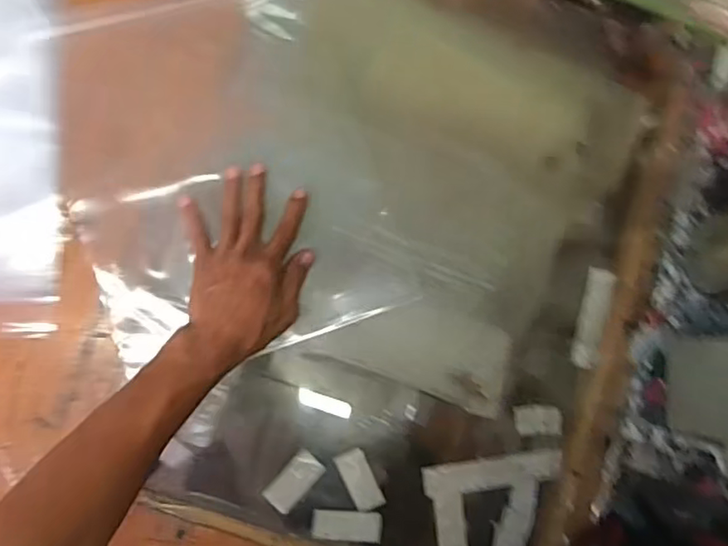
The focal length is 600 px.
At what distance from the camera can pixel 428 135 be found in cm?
61.9

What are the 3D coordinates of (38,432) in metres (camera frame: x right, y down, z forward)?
(-0.283, 0.138, 0.506)

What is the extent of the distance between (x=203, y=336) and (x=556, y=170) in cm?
39.3

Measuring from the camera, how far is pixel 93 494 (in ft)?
1.298

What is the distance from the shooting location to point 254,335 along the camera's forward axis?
51.7 cm

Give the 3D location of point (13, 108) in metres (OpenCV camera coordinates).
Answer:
(-0.332, -0.157, 0.556)

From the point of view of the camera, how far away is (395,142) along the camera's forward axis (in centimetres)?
61.1

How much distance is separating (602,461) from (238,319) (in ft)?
1.265

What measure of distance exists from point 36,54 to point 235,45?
7.36 inches

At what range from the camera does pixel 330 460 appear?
56.1cm

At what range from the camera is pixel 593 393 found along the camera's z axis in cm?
60.8

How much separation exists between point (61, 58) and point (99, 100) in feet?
0.157

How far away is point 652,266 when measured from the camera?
2.090 feet

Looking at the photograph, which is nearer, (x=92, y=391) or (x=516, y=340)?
(x=92, y=391)

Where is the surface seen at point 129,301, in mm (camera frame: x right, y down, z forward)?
(-213, 26, 536)

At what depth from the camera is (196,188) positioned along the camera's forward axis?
559mm

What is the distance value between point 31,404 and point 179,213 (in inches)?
8.34

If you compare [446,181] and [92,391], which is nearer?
[92,391]

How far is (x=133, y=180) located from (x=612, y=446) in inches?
21.00

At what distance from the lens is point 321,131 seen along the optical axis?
599 mm
